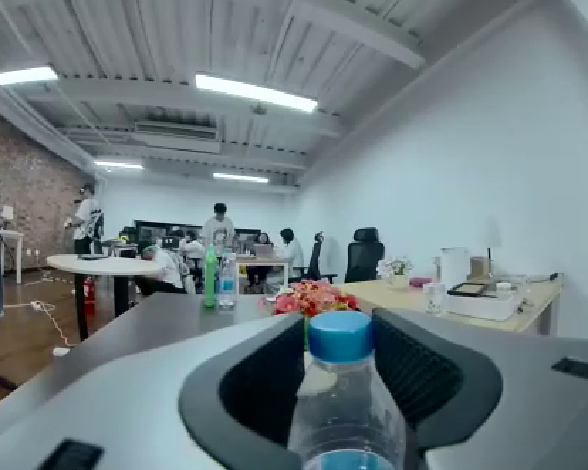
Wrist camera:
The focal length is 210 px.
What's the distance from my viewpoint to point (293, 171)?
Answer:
5.32 m.
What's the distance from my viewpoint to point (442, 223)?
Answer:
1.56 m.
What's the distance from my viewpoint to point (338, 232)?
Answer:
3.43 m.
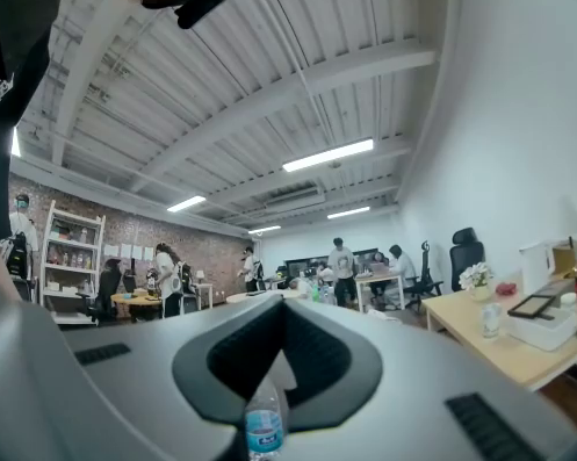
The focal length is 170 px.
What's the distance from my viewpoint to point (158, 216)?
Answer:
3.90 m.
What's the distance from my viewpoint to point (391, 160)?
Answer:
3.43 m.
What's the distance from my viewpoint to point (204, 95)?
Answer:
1.61 m.
